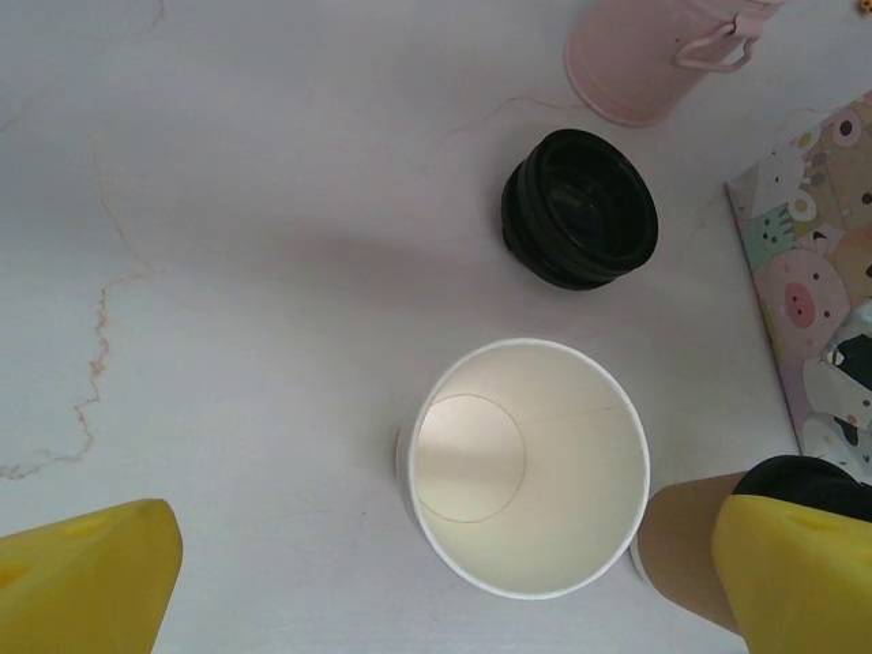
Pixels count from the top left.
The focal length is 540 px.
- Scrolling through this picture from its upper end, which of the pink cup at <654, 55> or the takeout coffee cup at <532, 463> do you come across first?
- the pink cup
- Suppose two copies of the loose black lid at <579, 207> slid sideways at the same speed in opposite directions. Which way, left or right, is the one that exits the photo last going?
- left
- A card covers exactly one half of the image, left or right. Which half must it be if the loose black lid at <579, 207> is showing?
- left
